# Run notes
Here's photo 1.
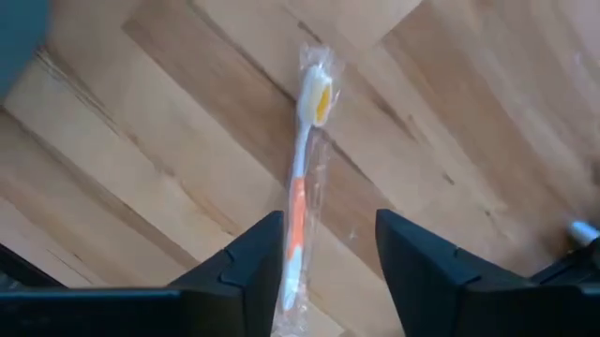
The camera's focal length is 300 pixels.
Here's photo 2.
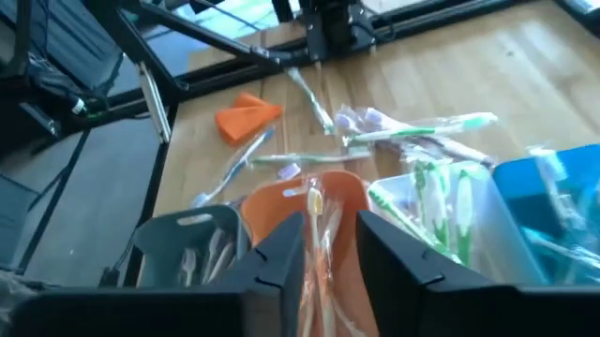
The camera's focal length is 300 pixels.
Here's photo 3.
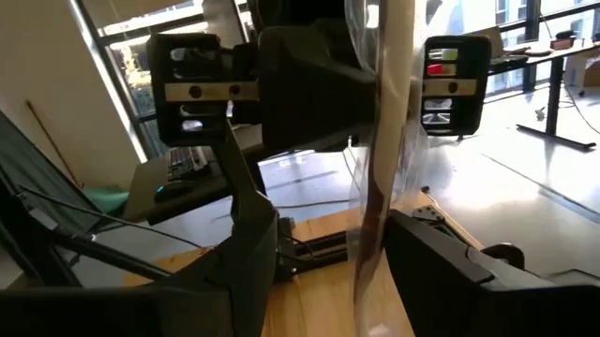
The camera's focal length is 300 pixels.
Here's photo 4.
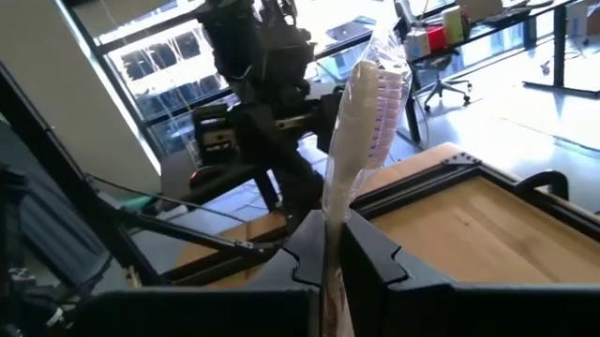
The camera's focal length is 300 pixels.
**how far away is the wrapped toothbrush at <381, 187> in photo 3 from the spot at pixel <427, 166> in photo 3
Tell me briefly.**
~282.6 centimeters

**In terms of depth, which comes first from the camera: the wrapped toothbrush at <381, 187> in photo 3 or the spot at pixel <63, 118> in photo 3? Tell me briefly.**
Closer: the wrapped toothbrush at <381, 187> in photo 3

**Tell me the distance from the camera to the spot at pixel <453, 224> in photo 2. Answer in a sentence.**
It's roughly 29.6 centimeters from the lens.

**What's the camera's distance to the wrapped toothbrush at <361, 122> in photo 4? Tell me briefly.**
Maybe 8.8 centimeters.

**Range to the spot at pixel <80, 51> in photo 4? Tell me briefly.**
Roughly 284.4 centimeters.

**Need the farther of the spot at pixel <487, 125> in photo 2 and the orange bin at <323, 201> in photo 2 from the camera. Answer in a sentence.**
The farther one is the spot at pixel <487, 125> in photo 2.

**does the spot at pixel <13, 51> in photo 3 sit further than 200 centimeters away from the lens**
Yes

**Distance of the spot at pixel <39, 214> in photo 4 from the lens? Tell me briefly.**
Maybe 231.2 centimeters.

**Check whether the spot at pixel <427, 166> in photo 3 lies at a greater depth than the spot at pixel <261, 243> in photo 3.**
Yes

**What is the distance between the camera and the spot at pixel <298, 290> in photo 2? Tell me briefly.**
Estimated at 8.6 centimeters.

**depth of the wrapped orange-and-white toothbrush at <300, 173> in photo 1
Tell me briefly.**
Estimated at 18.6 centimeters.

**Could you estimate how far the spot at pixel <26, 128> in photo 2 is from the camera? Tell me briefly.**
Somewhere near 211.1 centimeters.

